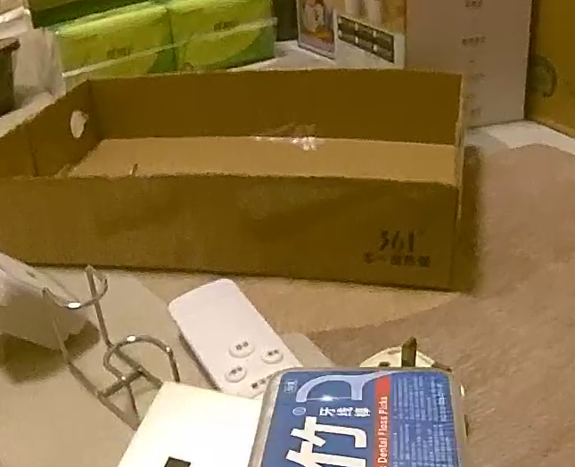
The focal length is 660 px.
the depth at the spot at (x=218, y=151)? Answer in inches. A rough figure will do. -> 22 in
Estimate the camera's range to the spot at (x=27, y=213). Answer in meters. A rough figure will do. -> 0.40 m
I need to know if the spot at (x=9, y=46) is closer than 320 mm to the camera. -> no
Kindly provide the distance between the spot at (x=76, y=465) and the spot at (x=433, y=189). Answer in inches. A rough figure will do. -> 9 in
